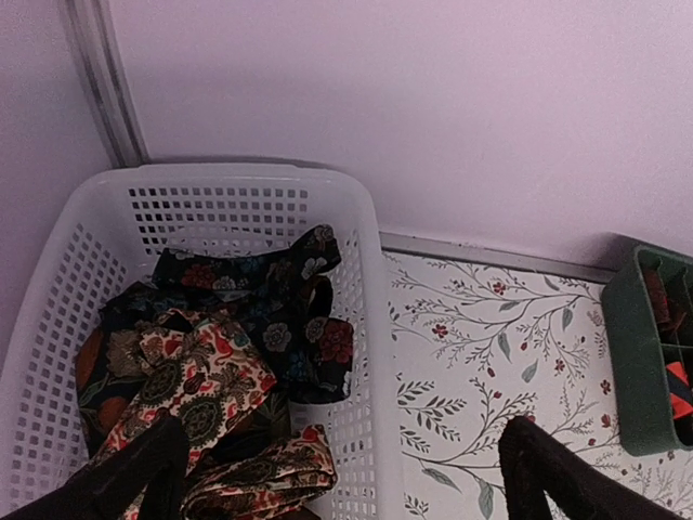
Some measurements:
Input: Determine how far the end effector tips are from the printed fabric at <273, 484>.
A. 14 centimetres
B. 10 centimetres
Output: A
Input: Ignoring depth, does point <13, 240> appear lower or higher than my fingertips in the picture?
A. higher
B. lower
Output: A
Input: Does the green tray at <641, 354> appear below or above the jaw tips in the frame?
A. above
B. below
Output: A
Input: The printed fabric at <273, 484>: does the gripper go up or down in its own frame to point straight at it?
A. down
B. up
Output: A
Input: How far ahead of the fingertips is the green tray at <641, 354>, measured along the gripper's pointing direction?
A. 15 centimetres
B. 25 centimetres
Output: A
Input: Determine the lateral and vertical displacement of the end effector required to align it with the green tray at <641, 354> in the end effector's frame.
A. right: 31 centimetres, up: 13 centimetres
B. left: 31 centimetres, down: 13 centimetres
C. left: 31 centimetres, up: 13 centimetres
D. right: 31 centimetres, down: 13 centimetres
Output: D
